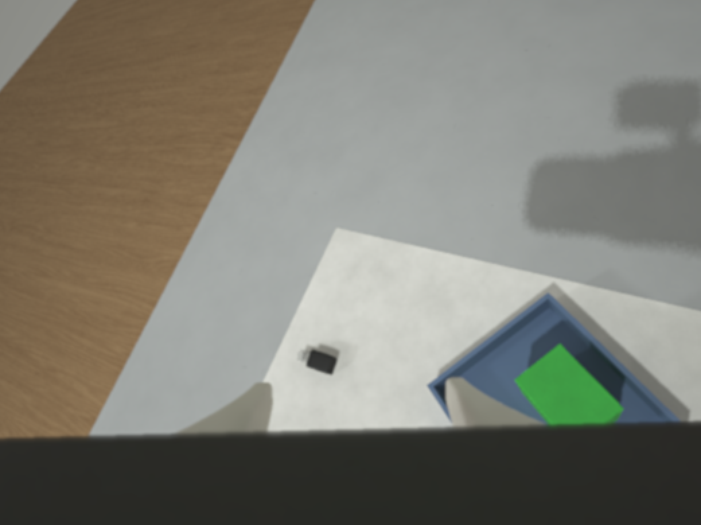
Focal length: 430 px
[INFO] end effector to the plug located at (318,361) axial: 30.3 centimetres
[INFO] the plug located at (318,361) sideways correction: 3.7 centimetres to the left
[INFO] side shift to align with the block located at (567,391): 14.5 centimetres to the right
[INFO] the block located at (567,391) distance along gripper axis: 16.8 centimetres
